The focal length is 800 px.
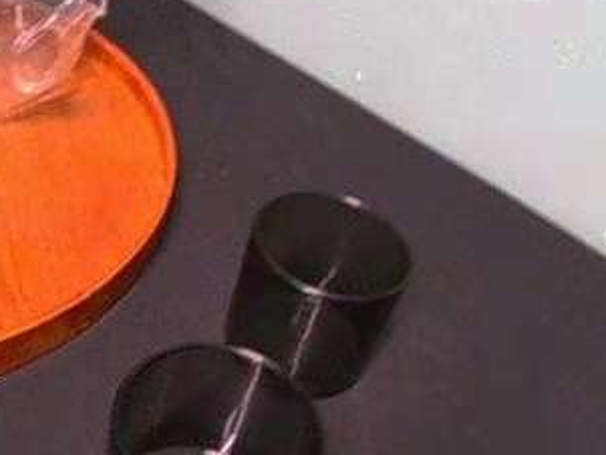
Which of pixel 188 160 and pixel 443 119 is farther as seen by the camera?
pixel 443 119

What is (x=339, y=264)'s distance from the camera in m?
0.36

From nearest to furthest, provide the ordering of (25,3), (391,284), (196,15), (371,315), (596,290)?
1. (371,315)
2. (391,284)
3. (25,3)
4. (596,290)
5. (196,15)

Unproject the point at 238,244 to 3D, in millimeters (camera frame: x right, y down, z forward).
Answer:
(-32, 9, 388)

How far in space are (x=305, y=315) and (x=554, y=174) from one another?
24.0cm

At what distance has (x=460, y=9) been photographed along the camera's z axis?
1.578 feet

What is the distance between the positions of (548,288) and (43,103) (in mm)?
288

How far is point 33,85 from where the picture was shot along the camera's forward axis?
39.2 cm

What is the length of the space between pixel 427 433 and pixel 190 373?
4.54 inches

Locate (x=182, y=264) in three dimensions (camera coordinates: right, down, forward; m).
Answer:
(-0.056, 0.018, 0.368)

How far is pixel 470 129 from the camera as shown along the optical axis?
0.50 m

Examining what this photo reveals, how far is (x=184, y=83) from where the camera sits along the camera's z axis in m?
0.49

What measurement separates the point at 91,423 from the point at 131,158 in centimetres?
17.0

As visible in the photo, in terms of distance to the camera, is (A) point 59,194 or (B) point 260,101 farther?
(B) point 260,101

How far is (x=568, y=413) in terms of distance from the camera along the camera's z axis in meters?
0.36

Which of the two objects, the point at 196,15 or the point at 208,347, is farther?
the point at 196,15

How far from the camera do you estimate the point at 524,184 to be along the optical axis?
1.622ft

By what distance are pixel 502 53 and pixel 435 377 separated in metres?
0.21

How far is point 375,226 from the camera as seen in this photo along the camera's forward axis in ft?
1.13

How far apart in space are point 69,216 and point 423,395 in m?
0.18

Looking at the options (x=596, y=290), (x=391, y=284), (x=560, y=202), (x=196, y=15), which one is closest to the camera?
(x=391, y=284)

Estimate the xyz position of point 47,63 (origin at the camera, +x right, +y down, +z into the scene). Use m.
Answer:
(-0.124, -0.079, 0.388)

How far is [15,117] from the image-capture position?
1.376ft
